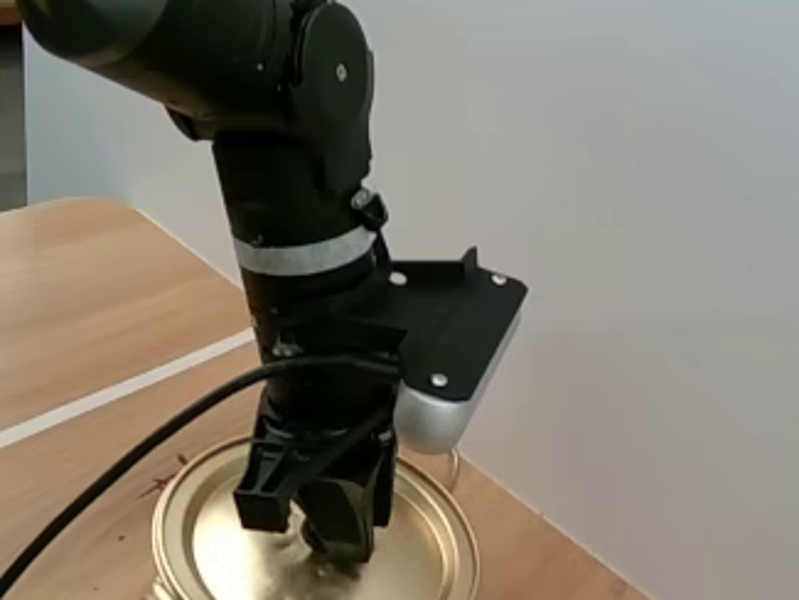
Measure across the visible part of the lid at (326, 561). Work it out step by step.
True size ≈ 16.7 cm
Edges: (154, 540), (476, 580)
Apparent size = sqrt((476 - 154)^2 + (580 - 540)^2) = 324 px
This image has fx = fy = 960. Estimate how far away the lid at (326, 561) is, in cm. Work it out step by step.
Distance from the camera = focal length * true size / apparent size = 960 * 16.7 / 324 = 49.5 cm
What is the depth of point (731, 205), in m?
0.515
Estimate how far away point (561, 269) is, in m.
0.594
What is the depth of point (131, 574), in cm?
54.1
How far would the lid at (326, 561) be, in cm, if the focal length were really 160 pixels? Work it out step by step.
Distance from the camera = focal length * true size / apparent size = 160 * 16.7 / 324 = 8.2 cm
